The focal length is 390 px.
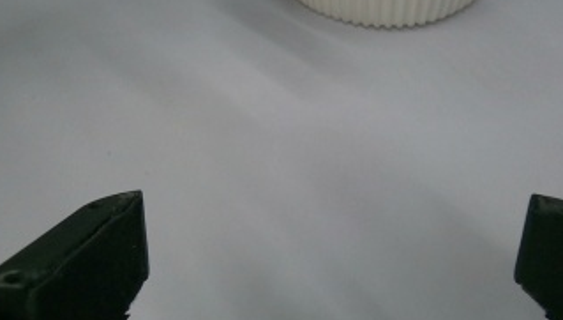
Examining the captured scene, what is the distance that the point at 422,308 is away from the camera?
0.439 feet

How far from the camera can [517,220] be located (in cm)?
15.1

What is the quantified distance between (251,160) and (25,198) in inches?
4.57

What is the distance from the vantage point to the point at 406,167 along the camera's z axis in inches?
6.93

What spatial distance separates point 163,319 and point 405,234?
10.0cm

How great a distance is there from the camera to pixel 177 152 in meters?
0.203

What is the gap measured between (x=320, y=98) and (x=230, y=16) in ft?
0.389

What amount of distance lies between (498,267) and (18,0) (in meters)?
0.431

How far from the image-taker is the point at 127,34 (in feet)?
0.958

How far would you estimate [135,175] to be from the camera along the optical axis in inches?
7.73

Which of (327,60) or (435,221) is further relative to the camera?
(327,60)

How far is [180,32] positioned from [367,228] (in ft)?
0.677

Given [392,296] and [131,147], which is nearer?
[392,296]

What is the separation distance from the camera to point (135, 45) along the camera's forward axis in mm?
281

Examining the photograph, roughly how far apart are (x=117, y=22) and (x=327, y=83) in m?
0.189

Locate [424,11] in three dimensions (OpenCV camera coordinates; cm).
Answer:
(8.8, -9.1, 23.7)

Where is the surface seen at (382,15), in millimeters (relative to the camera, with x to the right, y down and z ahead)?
(63, -90, 241)

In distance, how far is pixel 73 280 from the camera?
0.208 ft

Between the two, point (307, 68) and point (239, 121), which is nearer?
point (239, 121)

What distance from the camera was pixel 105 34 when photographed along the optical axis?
297mm

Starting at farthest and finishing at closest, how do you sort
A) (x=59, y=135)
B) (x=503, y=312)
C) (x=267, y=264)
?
(x=59, y=135) → (x=267, y=264) → (x=503, y=312)

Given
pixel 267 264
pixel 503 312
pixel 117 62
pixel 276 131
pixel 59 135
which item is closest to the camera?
pixel 503 312

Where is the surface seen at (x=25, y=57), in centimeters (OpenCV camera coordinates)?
(-18.9, -7.6, 29.0)
